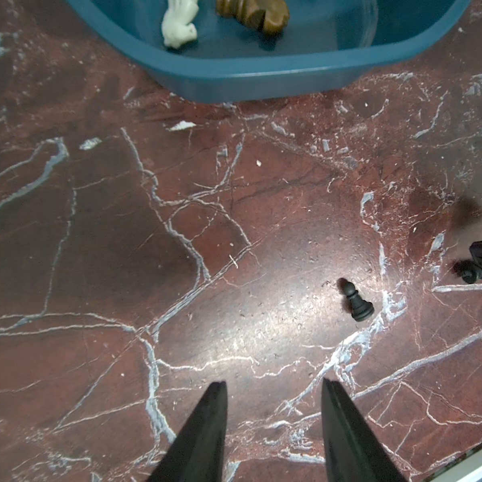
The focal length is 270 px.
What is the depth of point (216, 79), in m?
0.094
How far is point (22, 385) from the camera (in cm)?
15.4
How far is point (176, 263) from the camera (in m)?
0.163
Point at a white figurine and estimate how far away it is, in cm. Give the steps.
Location: (179, 31)
Opposite edges: (161, 24), (193, 24)
Apparent span = 193 − 161 = 32 px
Real span ≈ 1.6 cm
Depth = focal length × real span ÷ apparent span = 270 × 1.6 ÷ 32 = 13.5 cm
